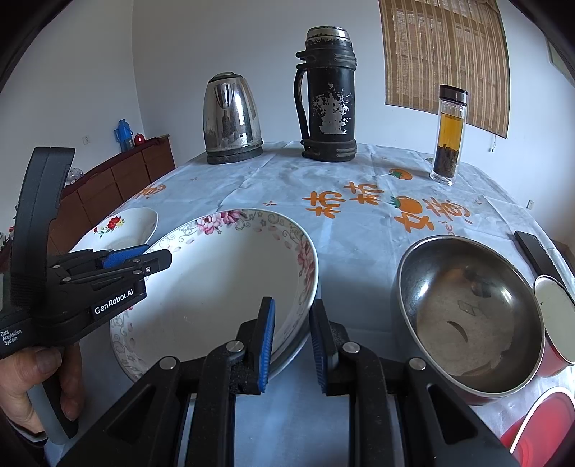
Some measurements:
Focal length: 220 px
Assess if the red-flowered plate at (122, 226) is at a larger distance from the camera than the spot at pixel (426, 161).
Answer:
No
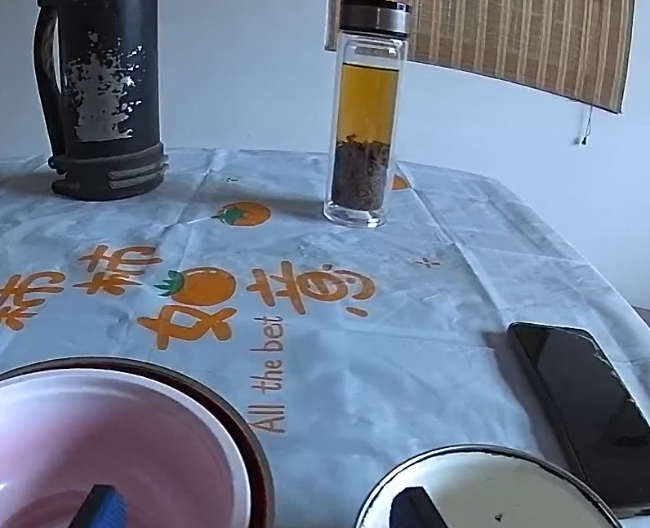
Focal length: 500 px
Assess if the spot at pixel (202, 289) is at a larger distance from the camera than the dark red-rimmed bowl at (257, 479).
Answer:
Yes
